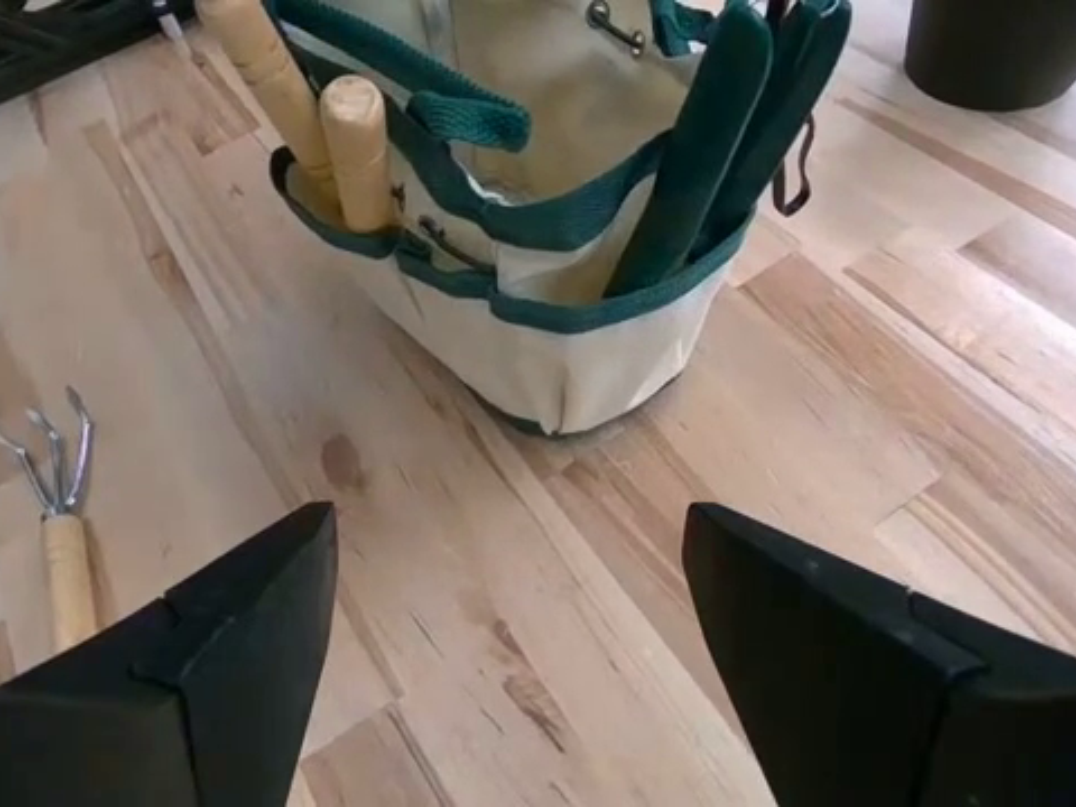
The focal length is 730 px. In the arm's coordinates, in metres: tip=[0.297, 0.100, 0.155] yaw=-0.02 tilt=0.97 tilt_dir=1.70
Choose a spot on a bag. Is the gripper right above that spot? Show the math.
Bag: pixel (579, 193)
Going straight down, the gripper lands at: (596, 734)
Offset right in the picture ~ 0.016 m (as if seen from straight overhead; perspective puts the point's pixel left of the landing spot)
Offset up in the picture ~ 0.111 m
Picture right, in the arm's axes = (cos(yaw), sin(yaw)) = (cos(-0.02), sin(-0.02)) = (1.000, -0.020)
Picture up, in the arm's axes = (-sin(yaw), cos(yaw)) = (0.020, 1.000)
Move = offset right * picture right + offset up * picture up = 0.016 * (1.000, -0.020) + 0.111 * (0.020, 1.000) = (0.018, 0.111) m
Goal = tip + move = (0.297, 0.100) + (0.018, 0.111) = (0.315, 0.211) m
Distance to move = sqrt(0.018**2 + 0.111**2) = 0.112 m
Lined up (within 0.02 m)? 0.112 >= 0.02, so no
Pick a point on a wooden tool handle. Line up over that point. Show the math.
Wooden tool handle: pixel (254, 48)
Going straight down, the gripper lands at: (596, 734)
Offset right in the picture ~ -0.063 m
Offset up in the picture ~ 0.138 m
Picture right, in the arm's axes = (cos(yaw), sin(yaw)) = (cos(-0.02), sin(-0.02)) = (1.000, -0.020)
Picture up, in the arm's axes = (-sin(yaw), cos(yaw)) = (0.020, 1.000)
Move = offset right * picture right + offset up * picture up = -0.063 * (1.000, -0.020) + 0.138 * (0.020, 1.000) = (-0.060, 0.139) m
Goal = tip + move = (0.297, 0.100) + (-0.060, 0.139) = (0.237, 0.239) m
Distance to move = sqrt((-0.060)**2 + 0.139**2) = 0.151 m
Lined up before the move (within 0.02 m)? 0.151 >= 0.02, so no
